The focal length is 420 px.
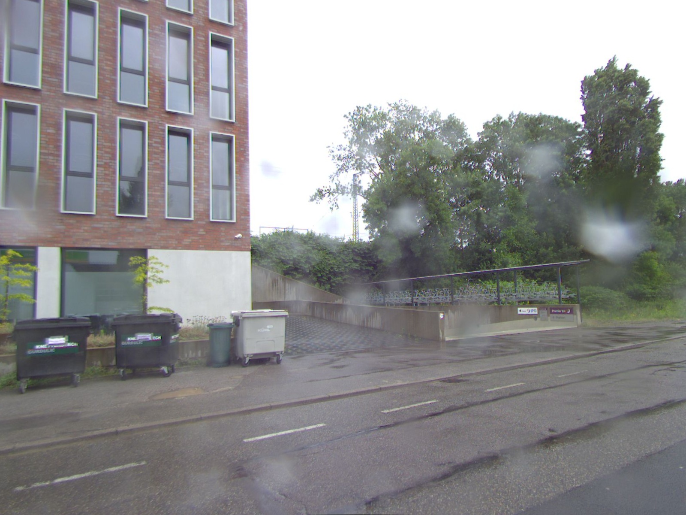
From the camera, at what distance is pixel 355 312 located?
67.5ft

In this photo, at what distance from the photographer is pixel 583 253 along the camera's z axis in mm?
52418

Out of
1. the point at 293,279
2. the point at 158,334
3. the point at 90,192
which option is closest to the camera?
the point at 158,334

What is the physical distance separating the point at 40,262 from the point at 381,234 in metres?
27.3

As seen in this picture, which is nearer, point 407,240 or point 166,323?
point 166,323

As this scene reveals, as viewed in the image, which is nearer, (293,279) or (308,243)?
(293,279)

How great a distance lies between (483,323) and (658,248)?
162 ft

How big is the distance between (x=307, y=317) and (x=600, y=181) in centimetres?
3918

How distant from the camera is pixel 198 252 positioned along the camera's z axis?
13.9m

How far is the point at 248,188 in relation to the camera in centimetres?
1507

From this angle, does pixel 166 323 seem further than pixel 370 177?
No

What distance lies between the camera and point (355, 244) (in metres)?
47.6

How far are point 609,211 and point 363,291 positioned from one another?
28253 millimetres

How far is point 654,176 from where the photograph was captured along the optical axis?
4631 cm

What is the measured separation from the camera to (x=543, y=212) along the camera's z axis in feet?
147

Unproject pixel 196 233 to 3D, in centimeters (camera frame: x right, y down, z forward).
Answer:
(-475, -74, 1396)

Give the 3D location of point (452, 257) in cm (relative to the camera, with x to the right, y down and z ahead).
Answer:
(1149, -2, 4386)

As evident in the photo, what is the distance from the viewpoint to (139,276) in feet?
37.9

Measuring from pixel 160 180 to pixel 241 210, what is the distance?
2651 mm

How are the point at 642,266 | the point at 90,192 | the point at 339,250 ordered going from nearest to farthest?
the point at 90,192, the point at 339,250, the point at 642,266

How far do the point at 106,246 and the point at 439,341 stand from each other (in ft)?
37.1

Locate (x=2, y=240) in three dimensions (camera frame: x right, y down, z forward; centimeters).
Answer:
(-916, -43, 1177)

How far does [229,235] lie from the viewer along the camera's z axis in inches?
568
